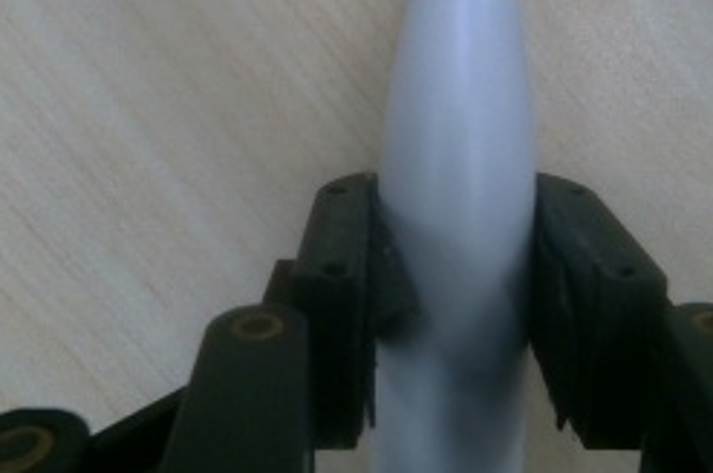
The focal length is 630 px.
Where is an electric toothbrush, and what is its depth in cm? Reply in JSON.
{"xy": [454, 139], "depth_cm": 8.1}
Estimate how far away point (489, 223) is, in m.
0.083
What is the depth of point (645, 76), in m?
0.109
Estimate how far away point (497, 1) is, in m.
0.080
